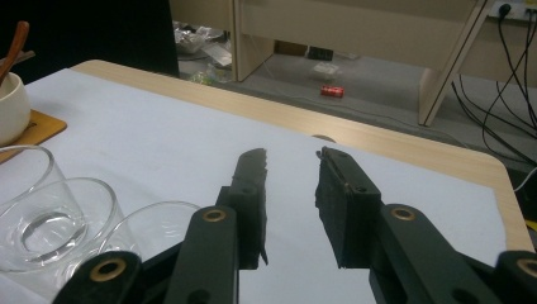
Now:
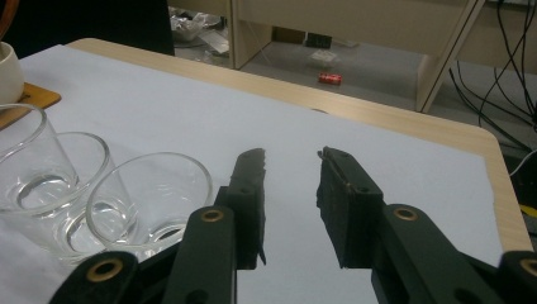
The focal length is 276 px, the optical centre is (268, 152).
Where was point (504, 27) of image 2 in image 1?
[506, 42]
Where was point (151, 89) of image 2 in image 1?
[156, 116]
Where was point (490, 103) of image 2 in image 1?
[494, 115]
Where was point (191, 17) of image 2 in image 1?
[195, 29]
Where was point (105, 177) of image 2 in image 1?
[113, 231]
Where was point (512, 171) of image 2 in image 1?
[517, 186]
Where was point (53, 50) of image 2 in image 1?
[59, 74]
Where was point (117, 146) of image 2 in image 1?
[122, 178]
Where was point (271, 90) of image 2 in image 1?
[276, 115]
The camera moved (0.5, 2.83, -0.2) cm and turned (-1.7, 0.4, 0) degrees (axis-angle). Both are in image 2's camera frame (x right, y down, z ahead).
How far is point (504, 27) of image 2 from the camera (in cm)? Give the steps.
Match in image 1: (506, 42)
Lens distortion: small
Corrected for the turn = (506, 42) rotated by (1.7, -0.4, 0) degrees = (506, 33)
Shift in y = 33 − 27 = 6 px, too small to triangulate
Estimated depth ≈ 117.6 cm
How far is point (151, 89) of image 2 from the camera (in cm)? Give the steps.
Match in image 1: (156, 116)
Lens distortion: small
Corrected for the turn = (156, 116) rotated by (1.7, -0.4, 0) degrees = (153, 108)
Shift in y = 108 − 89 = 19 px
Pixels from centre = 108 − 152 = -44 px
Depth = (focal length × move down − pixels from centre × move ahead) ÷ shift = (276 × 2.83 − (-44) × (-0.2)) ÷ 19 = (781.08 − 8.8) ÷ 19 = 772.28 ÷ 19 = 40.6 cm
